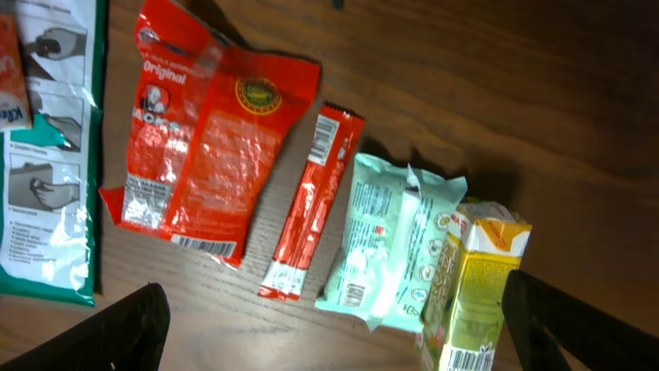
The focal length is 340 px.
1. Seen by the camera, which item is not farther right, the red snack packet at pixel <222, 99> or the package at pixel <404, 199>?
the red snack packet
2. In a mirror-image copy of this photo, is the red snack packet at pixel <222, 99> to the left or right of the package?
right
